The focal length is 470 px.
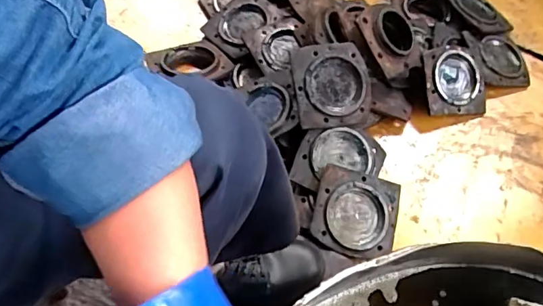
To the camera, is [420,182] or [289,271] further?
[420,182]

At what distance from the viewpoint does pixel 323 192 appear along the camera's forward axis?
2.923 ft

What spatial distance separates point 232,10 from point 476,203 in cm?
87.7

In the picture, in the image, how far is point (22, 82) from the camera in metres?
0.25

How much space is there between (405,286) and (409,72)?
28.44 inches

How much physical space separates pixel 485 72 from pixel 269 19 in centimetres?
60.2

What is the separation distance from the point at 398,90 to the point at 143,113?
0.93 metres

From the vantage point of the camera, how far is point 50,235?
393 millimetres

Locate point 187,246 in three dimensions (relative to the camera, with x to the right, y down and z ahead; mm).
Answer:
(-54, 61, 316)

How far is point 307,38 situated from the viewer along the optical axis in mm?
1143

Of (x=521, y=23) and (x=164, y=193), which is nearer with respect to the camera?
(x=164, y=193)

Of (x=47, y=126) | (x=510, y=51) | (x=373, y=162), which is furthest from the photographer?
(x=510, y=51)

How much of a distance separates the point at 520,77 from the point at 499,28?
208 millimetres

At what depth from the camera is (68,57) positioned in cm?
27.2

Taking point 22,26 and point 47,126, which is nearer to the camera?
point 22,26

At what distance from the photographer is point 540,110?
3.635 ft

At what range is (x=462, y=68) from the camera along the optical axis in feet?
3.64

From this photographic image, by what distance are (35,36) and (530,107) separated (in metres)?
1.15

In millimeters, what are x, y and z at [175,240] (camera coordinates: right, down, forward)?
(-61, 56, 308)

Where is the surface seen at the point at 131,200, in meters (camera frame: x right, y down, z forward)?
(-0.084, 0.028, 0.294)

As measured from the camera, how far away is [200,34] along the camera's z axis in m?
1.34

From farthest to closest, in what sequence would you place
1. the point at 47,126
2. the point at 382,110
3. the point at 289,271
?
1. the point at 382,110
2. the point at 289,271
3. the point at 47,126

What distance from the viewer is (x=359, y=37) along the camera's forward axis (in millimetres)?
1078
